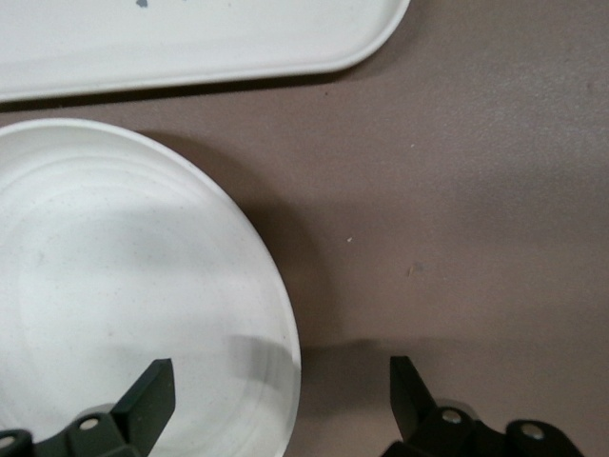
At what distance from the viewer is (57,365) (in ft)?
0.631

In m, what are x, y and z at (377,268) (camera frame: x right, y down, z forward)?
(0.031, 0.017, 0.161)

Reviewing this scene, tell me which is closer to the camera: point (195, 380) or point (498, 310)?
point (498, 310)

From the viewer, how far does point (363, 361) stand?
0.553 ft

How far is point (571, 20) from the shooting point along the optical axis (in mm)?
137

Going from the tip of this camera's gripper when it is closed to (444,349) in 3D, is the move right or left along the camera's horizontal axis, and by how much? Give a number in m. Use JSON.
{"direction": "right", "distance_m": 0.072}

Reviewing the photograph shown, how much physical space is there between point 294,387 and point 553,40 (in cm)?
16.8

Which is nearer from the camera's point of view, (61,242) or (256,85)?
(256,85)

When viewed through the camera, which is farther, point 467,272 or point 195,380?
point 195,380

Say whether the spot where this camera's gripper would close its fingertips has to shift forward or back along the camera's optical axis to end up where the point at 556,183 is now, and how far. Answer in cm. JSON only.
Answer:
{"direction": "back", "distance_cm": 1.8}

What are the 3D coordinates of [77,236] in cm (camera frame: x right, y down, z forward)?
(-11.2, 0.3, 17.8)

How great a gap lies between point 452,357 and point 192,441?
13.3cm

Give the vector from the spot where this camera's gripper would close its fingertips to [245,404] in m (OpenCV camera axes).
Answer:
(-0.018, 0.022, 0.009)

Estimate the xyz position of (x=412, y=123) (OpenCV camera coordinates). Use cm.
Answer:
(4.3, -4.4, 15.0)

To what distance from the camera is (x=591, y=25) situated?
0.447 feet

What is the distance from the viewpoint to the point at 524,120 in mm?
144

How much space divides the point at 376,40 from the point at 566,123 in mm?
81

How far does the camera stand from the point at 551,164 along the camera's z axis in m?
0.145

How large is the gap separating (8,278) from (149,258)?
0.265 ft

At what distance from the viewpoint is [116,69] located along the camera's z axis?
161 millimetres

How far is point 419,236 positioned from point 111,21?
0.163 metres

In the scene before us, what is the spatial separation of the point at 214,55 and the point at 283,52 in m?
0.029

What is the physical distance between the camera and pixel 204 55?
155 mm

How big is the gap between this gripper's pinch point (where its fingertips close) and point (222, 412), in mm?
45

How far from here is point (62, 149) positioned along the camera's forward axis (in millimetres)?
157
